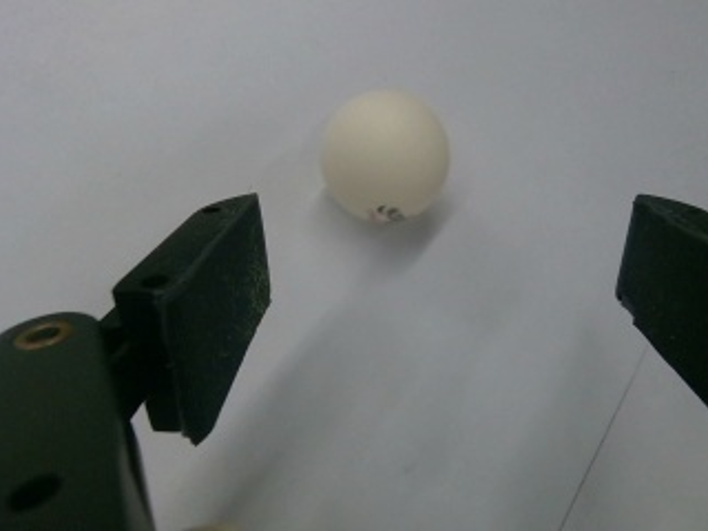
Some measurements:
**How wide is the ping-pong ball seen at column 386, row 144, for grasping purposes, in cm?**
3.7 centimeters

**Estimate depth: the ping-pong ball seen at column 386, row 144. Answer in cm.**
13.1 centimeters

